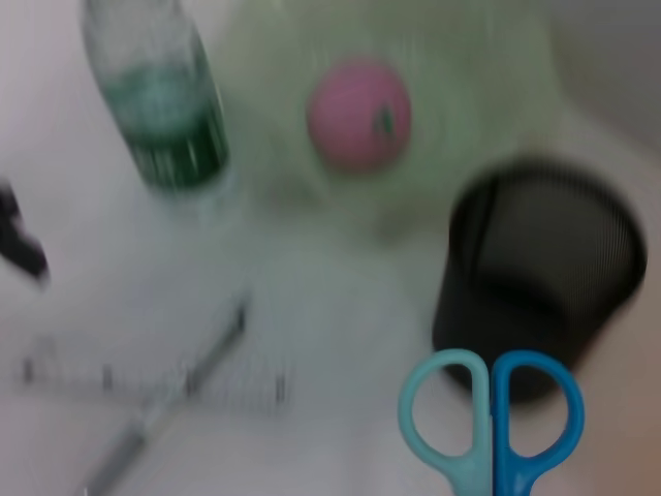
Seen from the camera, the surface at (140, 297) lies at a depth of 38.3 cm.
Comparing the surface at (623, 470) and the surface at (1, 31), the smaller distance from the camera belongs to the surface at (623, 470).
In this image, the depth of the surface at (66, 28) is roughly 50.2 cm.
